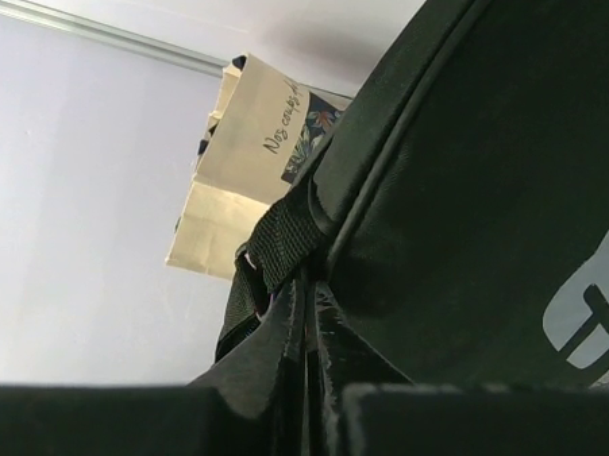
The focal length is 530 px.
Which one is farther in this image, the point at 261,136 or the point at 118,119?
the point at 118,119

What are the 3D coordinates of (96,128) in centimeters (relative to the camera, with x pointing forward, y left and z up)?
(99.7, 39.2, 18.7)

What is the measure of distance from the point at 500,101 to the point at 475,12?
22mm

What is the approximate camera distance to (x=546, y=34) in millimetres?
107

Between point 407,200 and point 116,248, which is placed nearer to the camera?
point 407,200

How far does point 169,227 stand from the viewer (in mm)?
1035

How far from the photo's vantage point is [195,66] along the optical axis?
1.011 m

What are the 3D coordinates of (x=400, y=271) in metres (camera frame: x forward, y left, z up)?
(0.143, -0.026, -0.012)

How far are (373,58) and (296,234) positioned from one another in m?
0.699

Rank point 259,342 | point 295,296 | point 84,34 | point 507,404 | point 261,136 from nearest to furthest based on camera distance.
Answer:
point 507,404
point 259,342
point 295,296
point 261,136
point 84,34

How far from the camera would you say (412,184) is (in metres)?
0.124

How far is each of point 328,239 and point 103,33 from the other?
98.3cm

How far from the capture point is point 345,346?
0.307 ft

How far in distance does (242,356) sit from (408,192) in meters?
0.058

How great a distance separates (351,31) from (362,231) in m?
0.631

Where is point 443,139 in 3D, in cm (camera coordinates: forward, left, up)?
(11.8, -3.1, 2.0)

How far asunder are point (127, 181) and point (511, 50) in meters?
0.985

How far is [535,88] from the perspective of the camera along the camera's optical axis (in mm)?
115

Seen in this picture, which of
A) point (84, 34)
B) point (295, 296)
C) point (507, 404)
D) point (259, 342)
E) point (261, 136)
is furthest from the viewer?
point (84, 34)

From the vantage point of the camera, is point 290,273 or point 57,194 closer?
point 290,273

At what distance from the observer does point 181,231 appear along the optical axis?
2.303ft

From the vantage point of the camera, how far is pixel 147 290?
3.399 feet

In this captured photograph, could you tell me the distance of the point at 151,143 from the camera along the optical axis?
1018 mm
